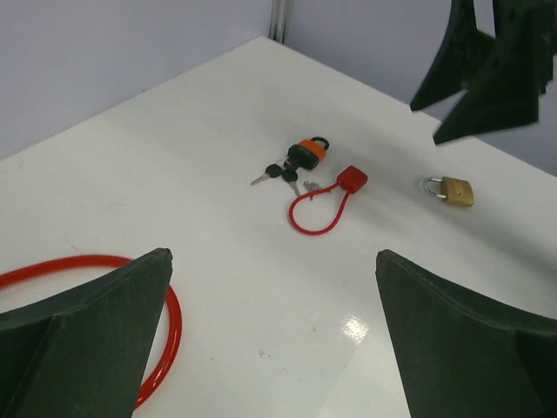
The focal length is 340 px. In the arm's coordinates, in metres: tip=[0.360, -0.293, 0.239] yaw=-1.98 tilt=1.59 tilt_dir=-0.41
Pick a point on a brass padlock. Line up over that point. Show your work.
Brass padlock: at (457, 193)
Going straight down, the gripper lands at: (246, 389)
Offset right in the picture ≈ 0.289 m
Offset up in the picture ≈ 0.261 m
Picture right, in the arm's axes = (cos(yaw), sin(yaw)) = (cos(-1.98), sin(-1.98)) = (-0.398, -0.917)
Picture up, in the arm's axes = (-sin(yaw), cos(yaw)) = (0.917, -0.398)
Move = offset right × picture right + offset up × picture up = 0.289 × (-0.398, -0.917) + 0.261 × (0.917, -0.398) = (0.124, -0.369) m
Goal = tip + move = (0.360, -0.293) + (0.124, -0.369) = (0.484, -0.662) m
Length of the move = √(0.124² + (-0.369)²) = 0.389 m
Lined up to begin with (within 0.02 m)? 0.389 ≥ 0.02, so no
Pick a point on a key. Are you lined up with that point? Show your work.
Key: at (273, 170)
Going straight down, the gripper lands at: (246, 389)
Offset right in the picture ≈ 0.021 m
Offset up in the picture ≈ 0.287 m
Picture right, in the arm's axes = (cos(yaw), sin(yaw)) = (cos(-1.98), sin(-1.98)) = (-0.398, -0.917)
Picture up, in the arm's axes = (-sin(yaw), cos(yaw)) = (0.917, -0.398)
Move = offset right × picture right + offset up × picture up = 0.021 × (-0.398, -0.917) + 0.287 × (0.917, -0.398) = (0.255, -0.133) m
Goal = tip + move = (0.360, -0.293) + (0.255, -0.133) = (0.615, -0.426) m
Length of the move = √(0.255² + (-0.133)²) = 0.288 m
Lined up (within 0.02 m)? 0.288 ≥ 0.02, so no
